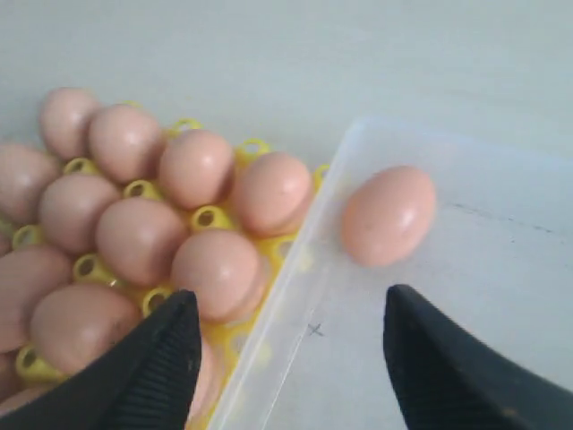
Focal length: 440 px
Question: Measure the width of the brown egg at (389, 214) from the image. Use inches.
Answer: 2.3

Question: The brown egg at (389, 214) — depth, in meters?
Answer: 0.221

